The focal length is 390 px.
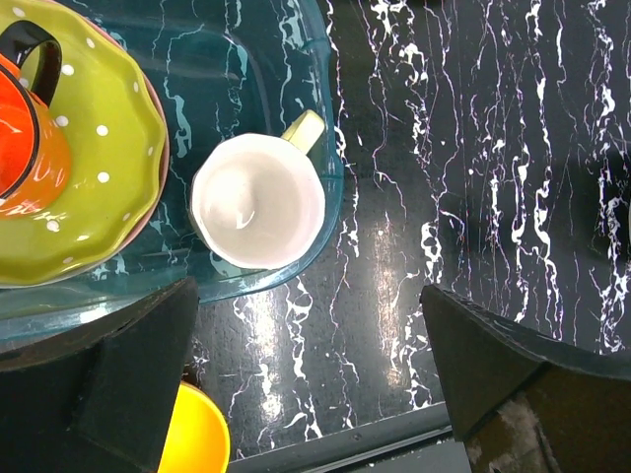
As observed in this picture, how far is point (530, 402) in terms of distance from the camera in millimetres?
76

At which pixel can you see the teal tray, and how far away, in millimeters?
[237, 59], 340 millimeters

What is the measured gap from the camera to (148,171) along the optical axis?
29.1 cm

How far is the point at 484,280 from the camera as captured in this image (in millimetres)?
447

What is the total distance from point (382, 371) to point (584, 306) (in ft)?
1.028

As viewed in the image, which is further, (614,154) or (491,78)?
(614,154)

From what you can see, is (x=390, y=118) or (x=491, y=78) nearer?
(x=390, y=118)

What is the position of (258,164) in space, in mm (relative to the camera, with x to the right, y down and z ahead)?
(-42, -55, 279)

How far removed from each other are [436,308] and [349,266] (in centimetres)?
25.1

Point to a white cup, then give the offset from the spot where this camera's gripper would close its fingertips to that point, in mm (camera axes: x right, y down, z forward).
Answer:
(258,202), offset (-46, -50, 169)

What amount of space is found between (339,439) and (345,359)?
8.3 cm

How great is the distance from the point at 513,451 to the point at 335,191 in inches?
8.69

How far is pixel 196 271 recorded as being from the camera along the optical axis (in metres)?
0.332

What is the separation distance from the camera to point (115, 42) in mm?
275

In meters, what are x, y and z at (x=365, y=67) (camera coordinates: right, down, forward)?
(0.049, -0.174, 0.386)

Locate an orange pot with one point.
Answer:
(25, 128)

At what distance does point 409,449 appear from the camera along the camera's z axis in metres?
0.413

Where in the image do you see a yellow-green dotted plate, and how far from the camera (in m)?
[99, 148], 0.282 m

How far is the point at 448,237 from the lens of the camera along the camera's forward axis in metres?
0.426

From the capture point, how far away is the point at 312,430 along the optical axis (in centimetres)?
37.4

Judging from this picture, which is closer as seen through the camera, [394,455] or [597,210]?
[394,455]
